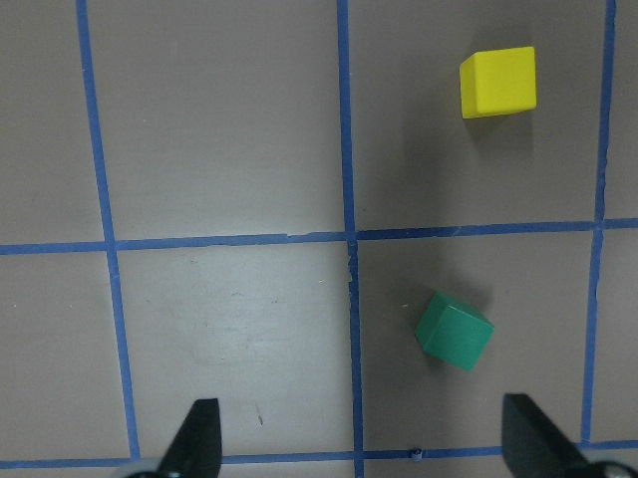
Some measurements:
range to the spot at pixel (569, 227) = 45.1 cm.
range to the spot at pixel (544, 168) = 44.2 cm.
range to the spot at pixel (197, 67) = 43.0 cm.
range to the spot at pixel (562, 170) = 44.2 cm.
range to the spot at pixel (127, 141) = 44.3 cm.
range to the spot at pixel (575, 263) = 45.7 cm.
